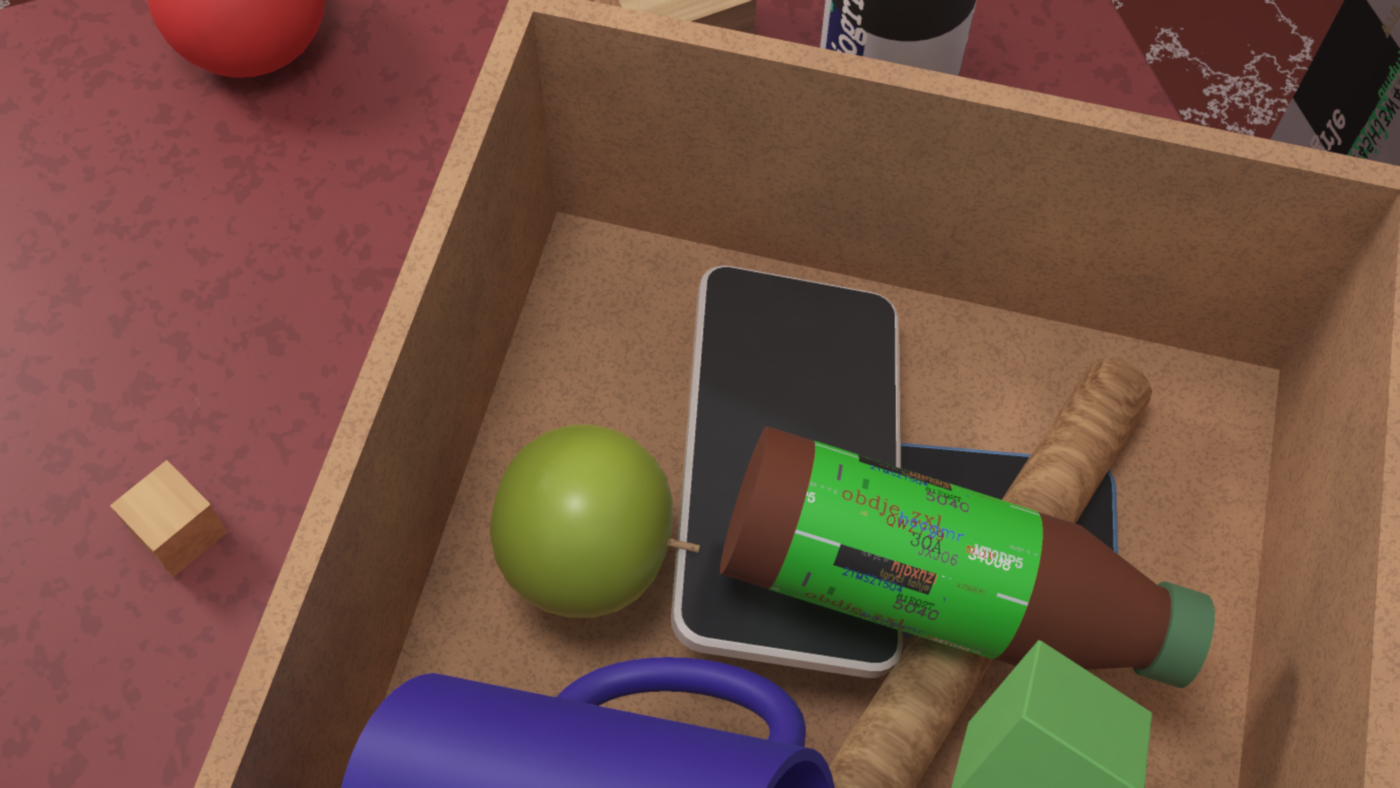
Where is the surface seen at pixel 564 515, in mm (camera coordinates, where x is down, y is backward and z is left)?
(37, -494, 41)

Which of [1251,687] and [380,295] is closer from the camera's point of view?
[1251,687]

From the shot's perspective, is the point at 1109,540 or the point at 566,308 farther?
the point at 566,308

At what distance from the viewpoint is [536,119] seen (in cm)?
57.5

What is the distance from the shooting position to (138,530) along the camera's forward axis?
0.553 metres

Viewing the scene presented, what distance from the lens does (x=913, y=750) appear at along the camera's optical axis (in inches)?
19.27

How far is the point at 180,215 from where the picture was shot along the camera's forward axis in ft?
2.106

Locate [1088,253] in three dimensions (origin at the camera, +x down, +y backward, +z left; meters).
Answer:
(-0.050, -0.577, -0.137)

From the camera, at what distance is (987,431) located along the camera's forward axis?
0.598m

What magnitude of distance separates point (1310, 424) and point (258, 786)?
1.170ft

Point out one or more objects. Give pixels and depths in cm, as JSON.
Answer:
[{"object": "mug", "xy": [583, 738], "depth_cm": 40.4}, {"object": "phone", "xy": [801, 388], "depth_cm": 56.8}]

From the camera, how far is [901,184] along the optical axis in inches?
22.41

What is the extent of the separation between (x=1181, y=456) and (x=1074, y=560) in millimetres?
135

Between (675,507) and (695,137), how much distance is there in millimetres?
131

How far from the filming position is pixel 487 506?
0.582 metres

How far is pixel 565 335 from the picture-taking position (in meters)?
0.615

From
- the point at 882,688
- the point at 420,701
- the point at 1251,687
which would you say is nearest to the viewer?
the point at 420,701

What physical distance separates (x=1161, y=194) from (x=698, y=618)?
207mm
